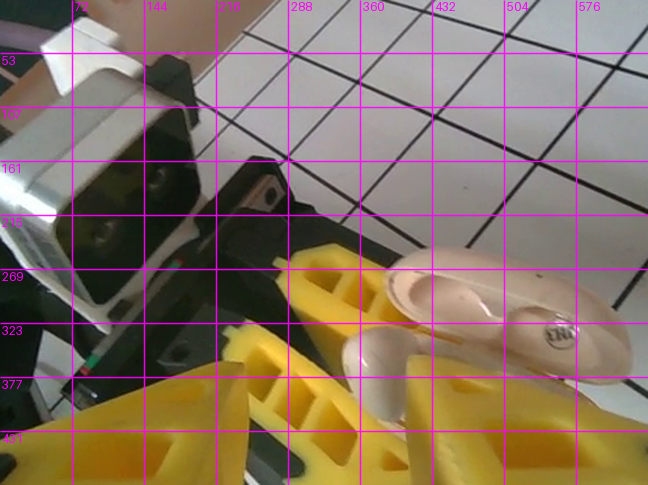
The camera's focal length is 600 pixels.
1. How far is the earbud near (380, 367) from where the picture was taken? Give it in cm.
12.3
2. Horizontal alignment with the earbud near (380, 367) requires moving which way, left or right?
right
